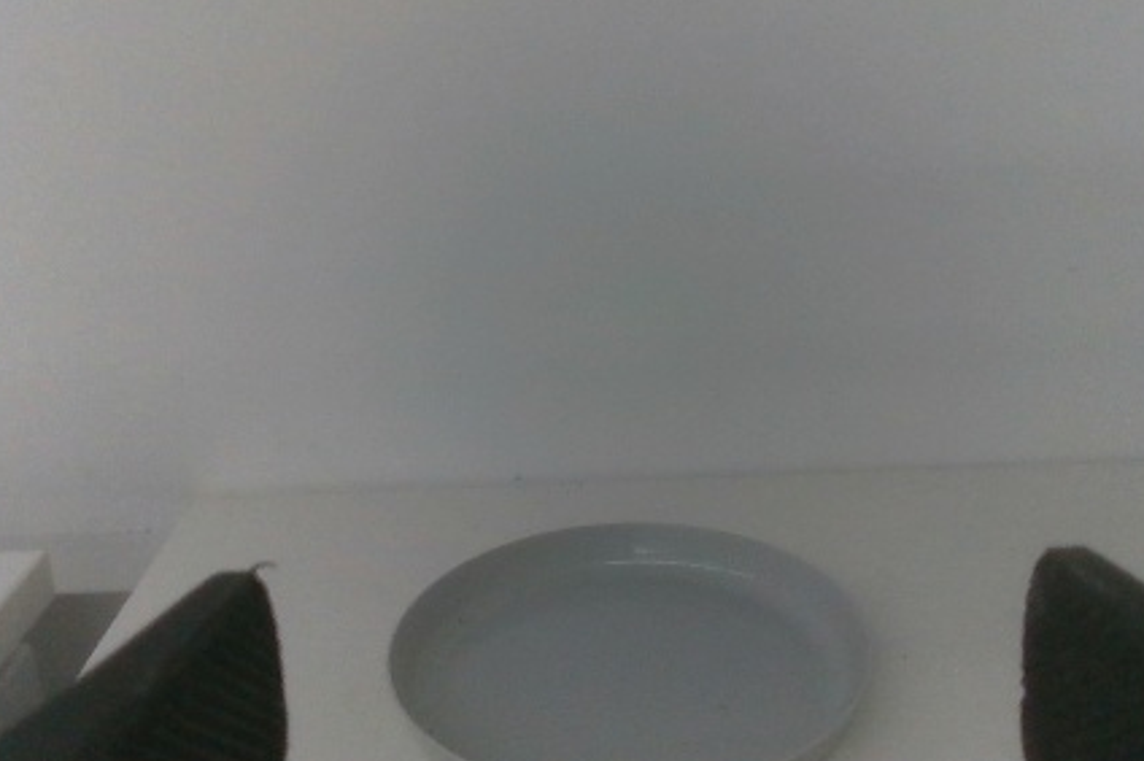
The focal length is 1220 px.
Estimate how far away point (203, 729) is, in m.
0.098
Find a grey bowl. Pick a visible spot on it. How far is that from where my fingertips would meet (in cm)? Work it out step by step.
Where the fingertips would meet: pixel (664, 637), depth ~ 11.9 cm
Grey bowl: pixel (632, 657), depth ~ 48.7 cm
Ahead = object depth - fingertip depth = 48.7 - 11.9 = 36.8 cm
Right of the fingertips ~ -0.1 cm
Down from the fingertips ~ 9.6 cm
Straight-line distance = sqrt(ahead**2 + right**2 + down**2) = sqrt(36.8**2 + (-0.1)**2 + 9.6**2) = 38.0 cm
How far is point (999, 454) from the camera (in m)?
0.661
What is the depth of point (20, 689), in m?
0.539
